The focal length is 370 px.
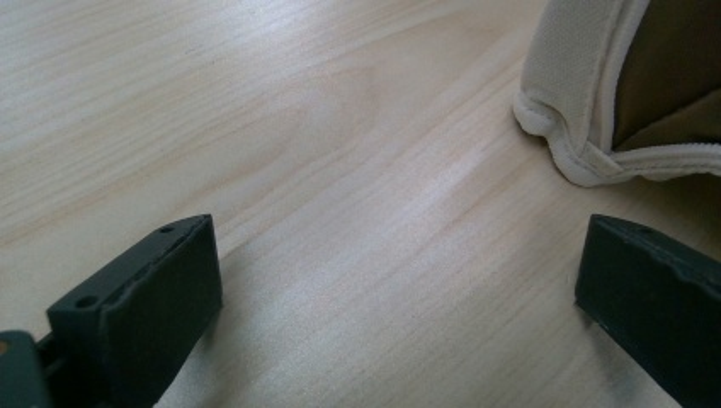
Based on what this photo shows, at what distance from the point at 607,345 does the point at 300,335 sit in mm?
78

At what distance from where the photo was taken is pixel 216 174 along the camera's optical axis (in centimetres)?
11.7

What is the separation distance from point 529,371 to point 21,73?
196 mm

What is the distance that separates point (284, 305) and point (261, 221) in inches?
1.03

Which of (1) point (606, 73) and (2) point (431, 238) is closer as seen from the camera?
(1) point (606, 73)

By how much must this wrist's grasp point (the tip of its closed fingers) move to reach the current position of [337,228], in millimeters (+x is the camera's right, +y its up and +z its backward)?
(-16, 0, 5)

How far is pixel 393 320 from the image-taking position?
0.318 feet

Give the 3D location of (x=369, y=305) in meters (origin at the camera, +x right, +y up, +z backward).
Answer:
(0.002, -0.027, -0.099)

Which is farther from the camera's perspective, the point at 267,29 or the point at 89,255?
the point at 267,29

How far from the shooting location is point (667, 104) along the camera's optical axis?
3.12 inches

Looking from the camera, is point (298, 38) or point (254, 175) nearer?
point (254, 175)

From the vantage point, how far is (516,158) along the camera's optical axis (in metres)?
0.119

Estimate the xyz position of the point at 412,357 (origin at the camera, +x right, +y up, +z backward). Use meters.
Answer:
(0.013, -0.039, -0.093)

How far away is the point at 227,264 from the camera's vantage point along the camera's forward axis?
0.340ft

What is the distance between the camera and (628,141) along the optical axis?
0.305ft

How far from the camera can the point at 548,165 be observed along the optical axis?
0.118 m

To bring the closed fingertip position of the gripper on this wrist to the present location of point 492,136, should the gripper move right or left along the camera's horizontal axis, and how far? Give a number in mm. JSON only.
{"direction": "right", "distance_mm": 34}

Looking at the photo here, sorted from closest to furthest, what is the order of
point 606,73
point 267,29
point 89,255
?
1. point 606,73
2. point 89,255
3. point 267,29

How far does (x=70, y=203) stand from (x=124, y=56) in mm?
63

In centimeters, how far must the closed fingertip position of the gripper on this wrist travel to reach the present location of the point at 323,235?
2.1

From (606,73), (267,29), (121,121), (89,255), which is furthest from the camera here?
(267,29)

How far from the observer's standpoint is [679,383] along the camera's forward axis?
0.061 m

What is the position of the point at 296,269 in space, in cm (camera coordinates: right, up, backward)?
(-1.8, -1.8, -10.3)

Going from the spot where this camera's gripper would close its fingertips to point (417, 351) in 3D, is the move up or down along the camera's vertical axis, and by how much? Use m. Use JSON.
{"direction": "down", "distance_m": 0.030}

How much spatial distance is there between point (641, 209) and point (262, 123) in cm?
12.3

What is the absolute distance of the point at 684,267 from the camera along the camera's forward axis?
59 mm
